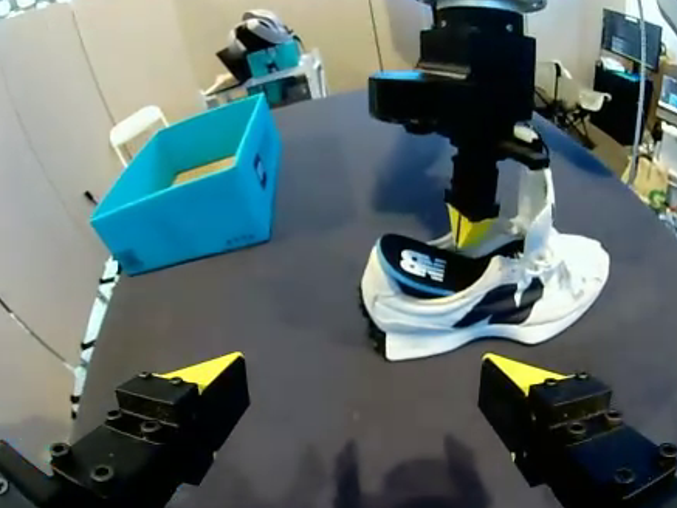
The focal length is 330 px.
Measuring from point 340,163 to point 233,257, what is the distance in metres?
0.288

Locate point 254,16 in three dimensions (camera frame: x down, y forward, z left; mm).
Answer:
(-1357, 1488, 518)

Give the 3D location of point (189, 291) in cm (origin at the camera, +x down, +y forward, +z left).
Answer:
(6.0, 47.0, 23.1)

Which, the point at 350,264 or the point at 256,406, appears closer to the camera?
the point at 256,406

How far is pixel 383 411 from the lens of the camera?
0.293 meters

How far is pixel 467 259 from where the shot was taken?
306mm

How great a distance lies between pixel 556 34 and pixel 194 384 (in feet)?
8.848

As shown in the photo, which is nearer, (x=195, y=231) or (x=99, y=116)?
(x=195, y=231)

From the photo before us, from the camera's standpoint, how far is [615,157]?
65.35 inches

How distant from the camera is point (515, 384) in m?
0.080

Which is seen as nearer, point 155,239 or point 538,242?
point 538,242

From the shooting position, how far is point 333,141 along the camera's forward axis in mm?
715

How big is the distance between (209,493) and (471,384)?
0.965 ft

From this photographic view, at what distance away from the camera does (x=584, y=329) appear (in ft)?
0.937

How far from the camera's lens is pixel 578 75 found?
173.7 centimetres

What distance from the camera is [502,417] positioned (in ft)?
0.281

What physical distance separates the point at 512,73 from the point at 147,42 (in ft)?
9.061
